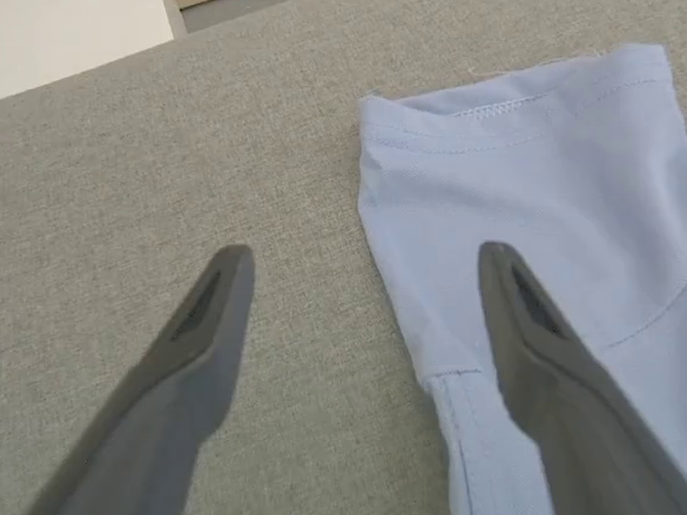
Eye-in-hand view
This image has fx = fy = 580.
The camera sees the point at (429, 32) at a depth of 27.4 cm.
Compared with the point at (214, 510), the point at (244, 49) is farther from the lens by 9.6 cm.
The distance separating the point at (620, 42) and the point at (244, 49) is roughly 18.0 cm.
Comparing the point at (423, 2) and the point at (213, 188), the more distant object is the point at (423, 2).
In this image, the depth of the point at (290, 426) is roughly 19.7 cm.
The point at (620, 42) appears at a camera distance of 25.5 cm.
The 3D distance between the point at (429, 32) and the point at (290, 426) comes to 19.4 cm.
